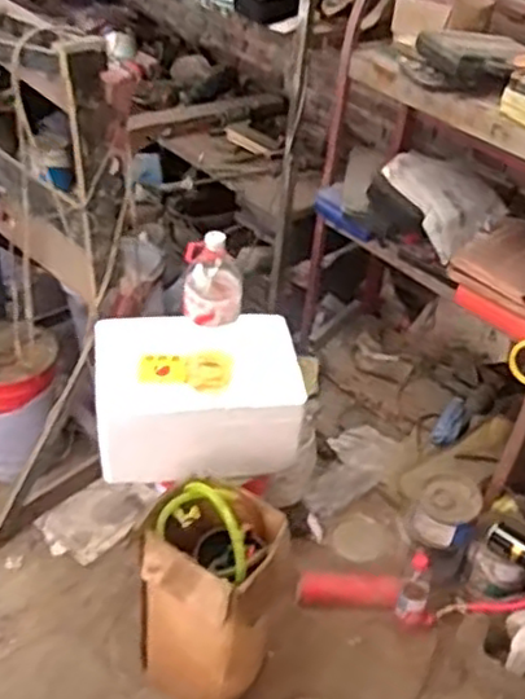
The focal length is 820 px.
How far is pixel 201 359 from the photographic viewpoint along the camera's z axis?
161.3 centimetres

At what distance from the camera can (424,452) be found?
6.980ft

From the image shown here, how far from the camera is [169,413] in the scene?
5.164ft

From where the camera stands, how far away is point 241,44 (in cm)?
273.4

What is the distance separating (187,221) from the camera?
2.874m

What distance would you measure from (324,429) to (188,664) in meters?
0.853

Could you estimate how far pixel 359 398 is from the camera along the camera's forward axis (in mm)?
2360

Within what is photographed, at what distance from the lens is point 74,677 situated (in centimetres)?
171.6

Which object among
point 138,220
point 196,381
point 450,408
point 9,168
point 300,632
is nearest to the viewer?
point 196,381

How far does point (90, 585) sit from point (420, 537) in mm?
767

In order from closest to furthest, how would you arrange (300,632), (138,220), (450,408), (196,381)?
(196,381) < (300,632) < (450,408) < (138,220)

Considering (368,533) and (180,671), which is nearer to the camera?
(180,671)

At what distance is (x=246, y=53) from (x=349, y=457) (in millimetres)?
1414

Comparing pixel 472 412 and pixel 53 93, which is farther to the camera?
pixel 472 412

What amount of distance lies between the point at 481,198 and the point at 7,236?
1.235m

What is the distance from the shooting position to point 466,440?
2.108 metres

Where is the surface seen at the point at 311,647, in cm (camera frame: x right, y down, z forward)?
(10.8, 65.1, 174.8)

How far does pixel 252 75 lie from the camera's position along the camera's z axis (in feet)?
9.099

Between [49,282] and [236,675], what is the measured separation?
1319 millimetres

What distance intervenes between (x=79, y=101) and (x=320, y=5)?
73.3 centimetres

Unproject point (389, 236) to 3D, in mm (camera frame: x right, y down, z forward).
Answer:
(303, -267, 1938)

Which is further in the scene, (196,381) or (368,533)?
(368,533)

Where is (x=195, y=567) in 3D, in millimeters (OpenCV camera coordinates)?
(-119, 392, 1452)
